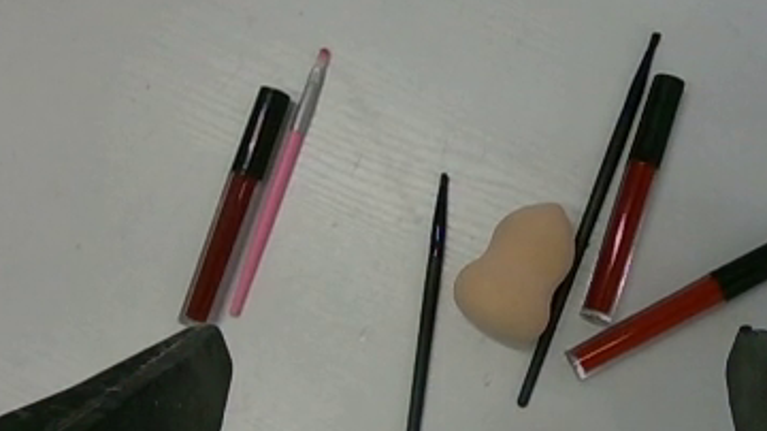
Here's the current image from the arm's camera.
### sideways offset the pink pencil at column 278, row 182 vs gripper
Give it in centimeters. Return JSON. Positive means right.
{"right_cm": -8.2}

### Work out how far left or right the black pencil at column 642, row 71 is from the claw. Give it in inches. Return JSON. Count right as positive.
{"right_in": 2.7}

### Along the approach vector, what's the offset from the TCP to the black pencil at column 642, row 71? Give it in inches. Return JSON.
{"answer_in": 7.6}

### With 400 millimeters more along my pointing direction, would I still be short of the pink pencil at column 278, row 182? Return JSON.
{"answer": false}

